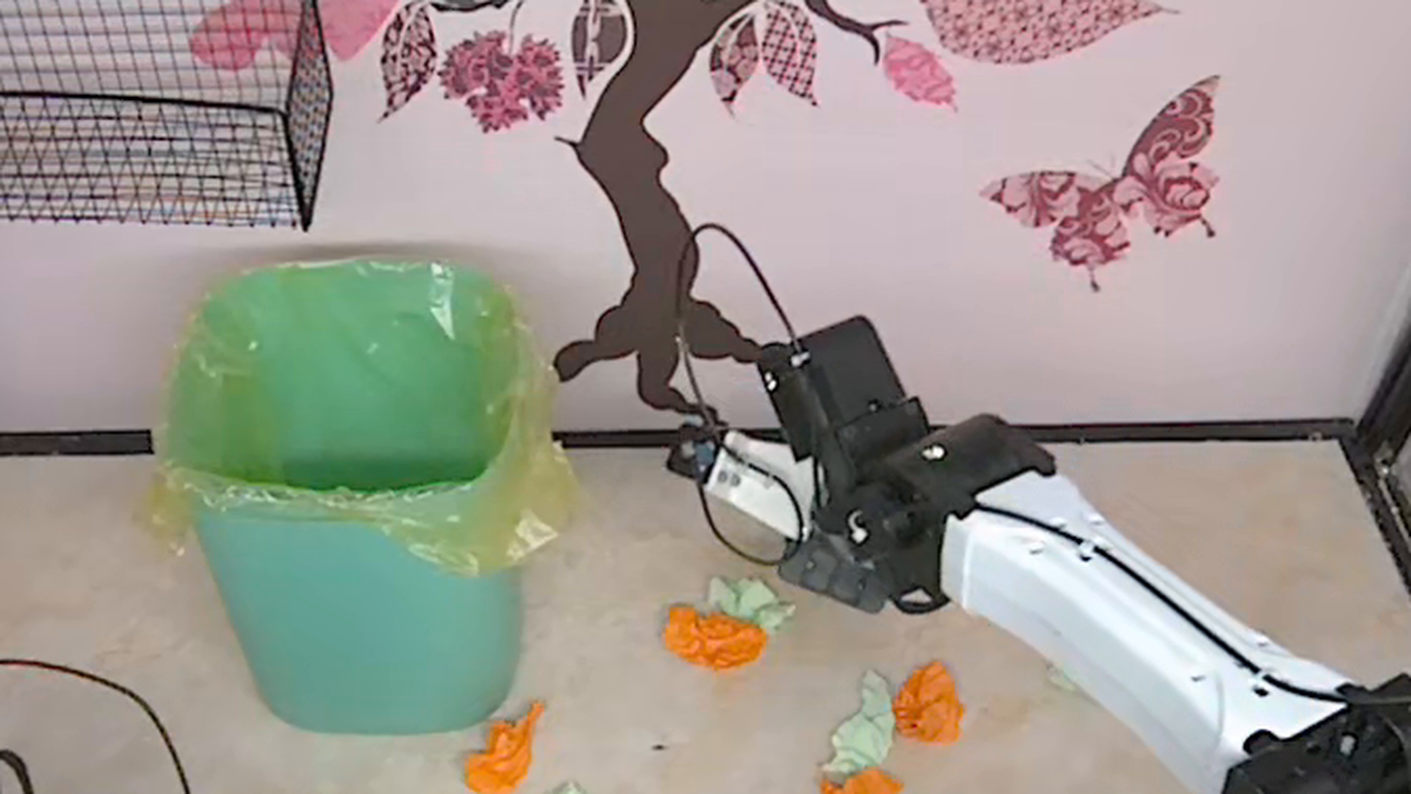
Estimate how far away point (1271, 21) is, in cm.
101.0
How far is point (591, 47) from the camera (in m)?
1.025
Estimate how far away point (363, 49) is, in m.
1.012
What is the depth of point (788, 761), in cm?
103.8
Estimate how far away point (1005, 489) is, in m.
0.684
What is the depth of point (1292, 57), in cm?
106.3
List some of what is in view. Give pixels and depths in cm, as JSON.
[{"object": "green trash bin", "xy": [363, 453], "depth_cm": 102.9}, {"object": "black wire basket", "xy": [197, 99], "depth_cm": 81.9}]
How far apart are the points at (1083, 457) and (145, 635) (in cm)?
75.1
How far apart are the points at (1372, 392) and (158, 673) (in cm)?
98.7
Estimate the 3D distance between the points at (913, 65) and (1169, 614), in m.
0.566
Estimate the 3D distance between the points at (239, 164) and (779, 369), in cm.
33.1
